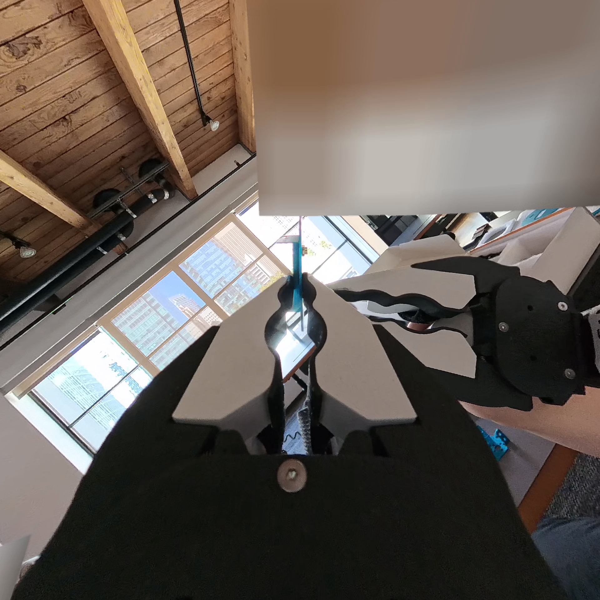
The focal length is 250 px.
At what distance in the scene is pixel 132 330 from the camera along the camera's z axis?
11.912ft

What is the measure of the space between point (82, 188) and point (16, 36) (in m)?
1.28

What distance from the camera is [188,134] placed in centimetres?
311.6

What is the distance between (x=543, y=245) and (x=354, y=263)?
152.37 inches

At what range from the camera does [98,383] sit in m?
3.46

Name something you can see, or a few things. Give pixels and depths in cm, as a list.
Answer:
- bench [527,457]: 33.4 cm

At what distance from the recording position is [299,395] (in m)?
3.61

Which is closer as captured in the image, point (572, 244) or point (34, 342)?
point (572, 244)

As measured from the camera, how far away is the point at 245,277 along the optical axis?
4.02 metres

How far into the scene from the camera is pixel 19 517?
9.291 ft

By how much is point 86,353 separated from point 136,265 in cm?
140.5

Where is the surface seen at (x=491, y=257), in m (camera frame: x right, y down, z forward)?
(0.552, -0.123, 0.726)

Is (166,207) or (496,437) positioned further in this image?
(166,207)

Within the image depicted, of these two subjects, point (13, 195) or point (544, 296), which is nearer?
point (544, 296)

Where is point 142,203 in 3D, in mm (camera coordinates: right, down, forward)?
(-1750, -1067, 2795)

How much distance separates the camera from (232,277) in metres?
3.98

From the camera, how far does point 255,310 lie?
0.341 ft

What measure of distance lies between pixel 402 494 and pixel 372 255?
4.43 m
